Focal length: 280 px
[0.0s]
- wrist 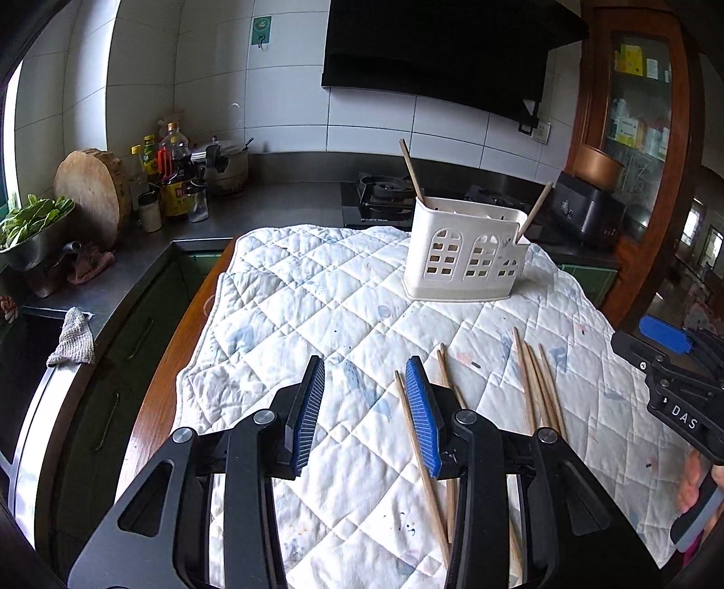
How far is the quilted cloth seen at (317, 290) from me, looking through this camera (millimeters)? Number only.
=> 419
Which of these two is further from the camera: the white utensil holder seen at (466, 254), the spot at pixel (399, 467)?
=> white utensil holder seen at (466, 254)
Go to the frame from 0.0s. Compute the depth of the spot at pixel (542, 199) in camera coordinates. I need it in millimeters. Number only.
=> 288
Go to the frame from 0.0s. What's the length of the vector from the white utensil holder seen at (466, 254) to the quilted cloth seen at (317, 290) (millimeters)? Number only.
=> 227
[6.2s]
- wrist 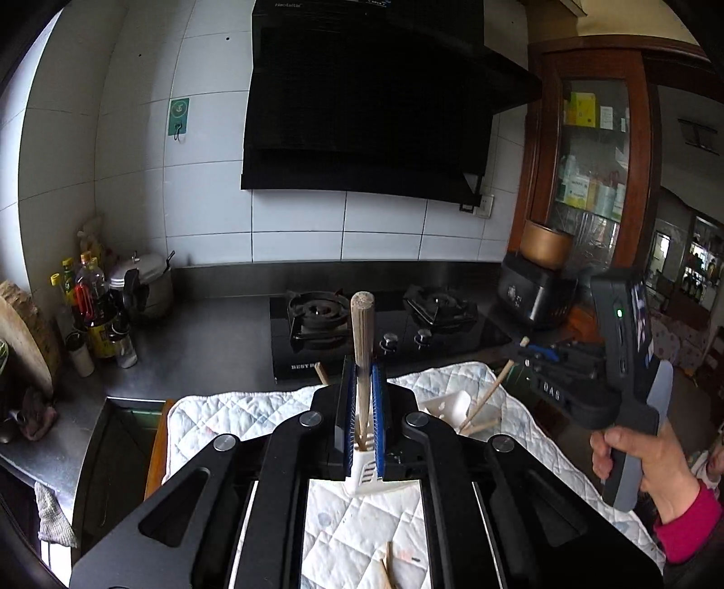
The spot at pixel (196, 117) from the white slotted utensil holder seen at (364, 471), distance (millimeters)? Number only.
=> 1045
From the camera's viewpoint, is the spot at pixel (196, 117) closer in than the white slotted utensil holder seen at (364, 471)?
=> No
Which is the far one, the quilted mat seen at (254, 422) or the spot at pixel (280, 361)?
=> spot at pixel (280, 361)
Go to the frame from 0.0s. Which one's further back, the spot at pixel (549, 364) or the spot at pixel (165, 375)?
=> spot at pixel (549, 364)
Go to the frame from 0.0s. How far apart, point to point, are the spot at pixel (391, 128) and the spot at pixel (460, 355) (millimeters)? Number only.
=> 950
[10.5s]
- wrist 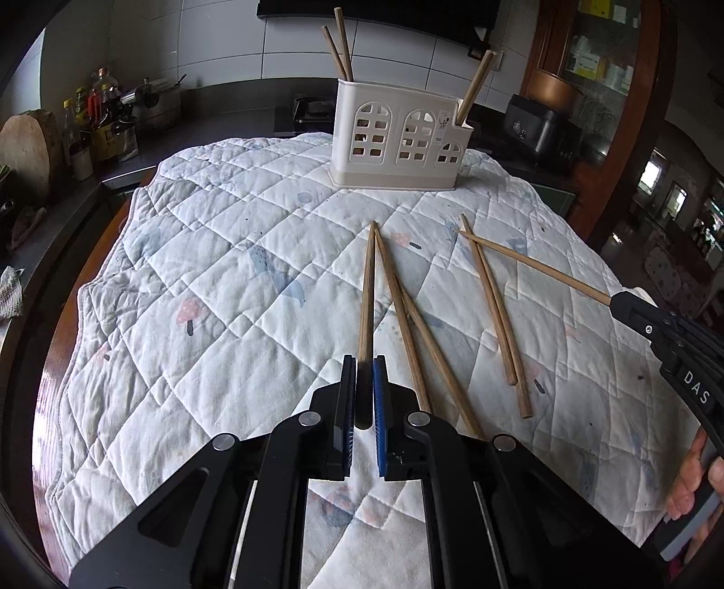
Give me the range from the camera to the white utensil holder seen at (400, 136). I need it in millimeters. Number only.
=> 312
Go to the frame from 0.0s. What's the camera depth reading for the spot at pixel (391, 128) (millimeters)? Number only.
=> 950
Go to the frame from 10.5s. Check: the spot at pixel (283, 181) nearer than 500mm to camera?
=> Yes
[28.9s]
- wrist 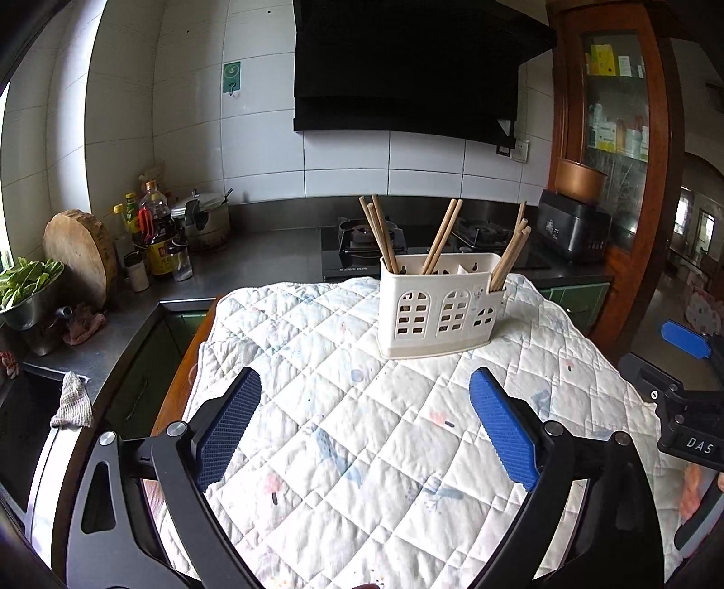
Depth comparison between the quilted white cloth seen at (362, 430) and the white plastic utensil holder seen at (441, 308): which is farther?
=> white plastic utensil holder
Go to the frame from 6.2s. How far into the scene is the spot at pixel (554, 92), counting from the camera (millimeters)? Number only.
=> 818
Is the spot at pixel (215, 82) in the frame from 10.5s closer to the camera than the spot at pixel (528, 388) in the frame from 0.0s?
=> No
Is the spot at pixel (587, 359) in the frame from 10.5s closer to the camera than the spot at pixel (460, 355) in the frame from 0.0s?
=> Yes
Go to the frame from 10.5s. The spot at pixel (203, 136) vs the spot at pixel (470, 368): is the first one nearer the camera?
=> No
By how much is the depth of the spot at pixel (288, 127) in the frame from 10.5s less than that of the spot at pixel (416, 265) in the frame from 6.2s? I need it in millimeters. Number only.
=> 520
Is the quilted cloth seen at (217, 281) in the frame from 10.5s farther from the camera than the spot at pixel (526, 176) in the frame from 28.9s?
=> No
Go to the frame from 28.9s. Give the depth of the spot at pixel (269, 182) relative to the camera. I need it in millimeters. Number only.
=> 983
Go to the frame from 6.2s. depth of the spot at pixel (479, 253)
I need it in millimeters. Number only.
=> 1243
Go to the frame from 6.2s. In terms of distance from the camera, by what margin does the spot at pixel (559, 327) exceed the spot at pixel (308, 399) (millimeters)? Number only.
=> 426
